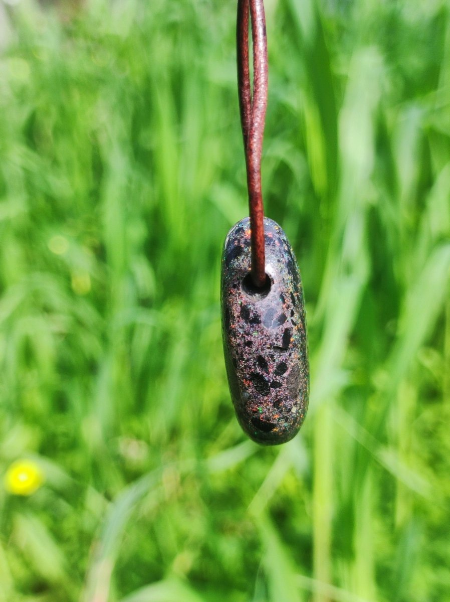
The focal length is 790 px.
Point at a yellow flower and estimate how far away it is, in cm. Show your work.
Pixel: (23, 477)
Endpoints: (5, 485), (41, 470)
Apparent span = sqrt((41 - 5)^2 + (485 - 470)^2) = 39 px
Actual span ≈ 2.3 cm
Depth = focal length * actual span / apparent span = 790 * 2.3 / 39 = 46.6 cm
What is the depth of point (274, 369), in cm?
23.7
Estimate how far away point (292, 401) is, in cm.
24.2
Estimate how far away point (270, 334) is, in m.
0.235
